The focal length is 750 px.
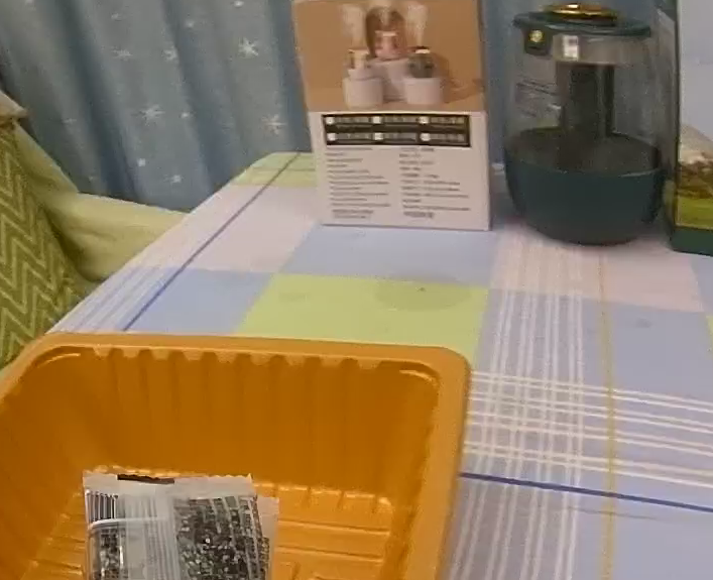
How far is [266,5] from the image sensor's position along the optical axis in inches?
38.64

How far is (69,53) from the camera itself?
4.169 feet

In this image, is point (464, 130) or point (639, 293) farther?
point (464, 130)

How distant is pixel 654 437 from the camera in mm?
362

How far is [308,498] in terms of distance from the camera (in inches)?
13.45

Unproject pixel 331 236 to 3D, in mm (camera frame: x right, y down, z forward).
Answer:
(-19, -41, 588)

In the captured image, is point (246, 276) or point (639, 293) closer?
point (639, 293)

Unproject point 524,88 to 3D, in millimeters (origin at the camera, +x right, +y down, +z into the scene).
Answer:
(124, -146, 521)

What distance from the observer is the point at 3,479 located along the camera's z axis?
305mm

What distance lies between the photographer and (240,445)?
0.348 m

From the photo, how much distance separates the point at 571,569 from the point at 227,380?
0.175 metres

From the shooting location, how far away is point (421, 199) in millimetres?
579

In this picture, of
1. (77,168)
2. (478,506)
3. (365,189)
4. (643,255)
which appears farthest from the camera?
(77,168)

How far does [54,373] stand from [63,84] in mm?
1109

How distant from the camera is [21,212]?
1130 mm

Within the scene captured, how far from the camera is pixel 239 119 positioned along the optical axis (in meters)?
1.117

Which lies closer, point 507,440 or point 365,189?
point 507,440

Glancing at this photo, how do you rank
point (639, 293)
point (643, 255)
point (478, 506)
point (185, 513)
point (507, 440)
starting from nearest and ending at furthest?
point (185, 513) → point (478, 506) → point (507, 440) → point (639, 293) → point (643, 255)

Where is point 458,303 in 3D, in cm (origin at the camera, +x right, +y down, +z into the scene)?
(6.6, 0.7, 48.5)

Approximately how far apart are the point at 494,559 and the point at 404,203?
0.333m

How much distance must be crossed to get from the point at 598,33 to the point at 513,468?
1.009 ft

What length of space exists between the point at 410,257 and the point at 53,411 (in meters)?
0.286

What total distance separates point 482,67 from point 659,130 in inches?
5.26
